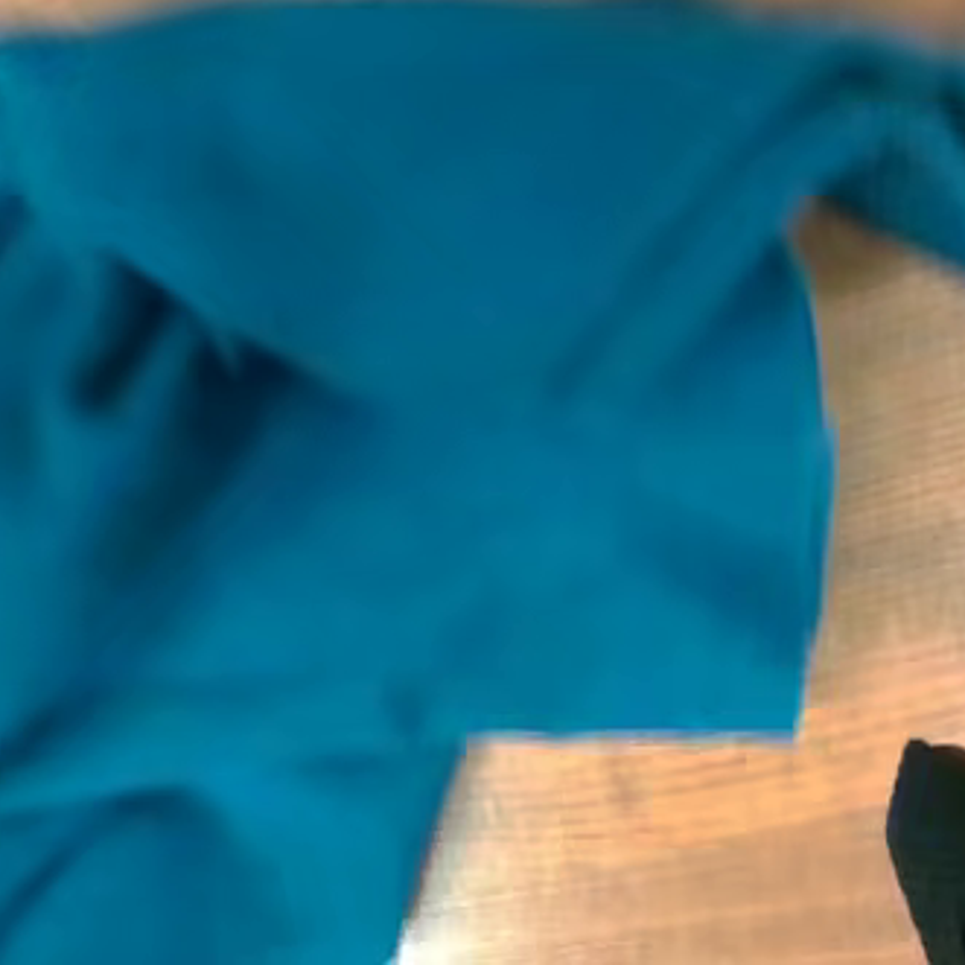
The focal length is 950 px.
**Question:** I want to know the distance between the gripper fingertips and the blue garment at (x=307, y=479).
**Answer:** I estimate 4.1 inches.

